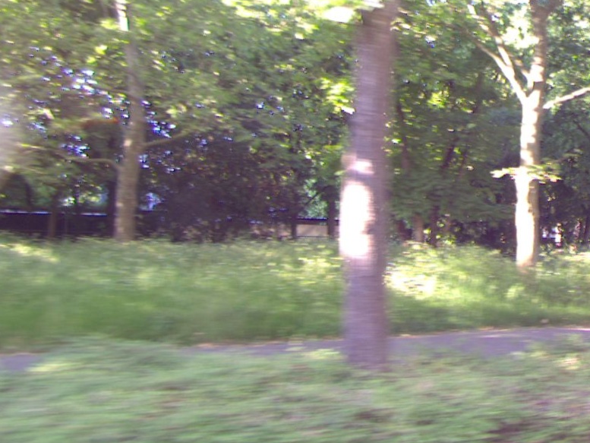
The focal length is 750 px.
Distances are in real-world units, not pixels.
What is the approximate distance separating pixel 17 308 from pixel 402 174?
10145mm

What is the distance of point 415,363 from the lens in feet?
20.5

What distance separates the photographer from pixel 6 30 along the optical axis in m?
17.6

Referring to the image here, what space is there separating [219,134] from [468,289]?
15584 millimetres

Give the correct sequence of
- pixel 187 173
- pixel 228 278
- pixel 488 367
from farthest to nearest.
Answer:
pixel 187 173 → pixel 228 278 → pixel 488 367

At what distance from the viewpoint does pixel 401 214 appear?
17.0m

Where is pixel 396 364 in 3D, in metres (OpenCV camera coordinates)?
(0.89, 1.21, 6.53)

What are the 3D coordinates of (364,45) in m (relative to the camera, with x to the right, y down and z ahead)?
(0.57, -1.35, 6.06)

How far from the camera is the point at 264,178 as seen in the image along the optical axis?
26.8 meters

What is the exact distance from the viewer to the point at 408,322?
34.4ft

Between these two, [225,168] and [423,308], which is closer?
[423,308]

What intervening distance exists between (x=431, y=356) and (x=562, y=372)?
1238 mm

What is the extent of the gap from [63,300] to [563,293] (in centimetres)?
799

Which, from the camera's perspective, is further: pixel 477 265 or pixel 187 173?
pixel 187 173

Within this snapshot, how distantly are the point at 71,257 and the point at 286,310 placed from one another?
19.1ft

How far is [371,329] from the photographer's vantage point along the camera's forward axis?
6049 mm

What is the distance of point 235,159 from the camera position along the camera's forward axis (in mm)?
26195

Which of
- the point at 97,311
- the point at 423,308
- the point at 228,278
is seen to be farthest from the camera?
the point at 228,278

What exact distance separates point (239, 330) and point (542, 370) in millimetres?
4530

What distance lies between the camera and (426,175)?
1773 centimetres

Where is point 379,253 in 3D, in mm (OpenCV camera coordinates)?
(692, 247, 6114)

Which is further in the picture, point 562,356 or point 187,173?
point 187,173

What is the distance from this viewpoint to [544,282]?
41.0 ft
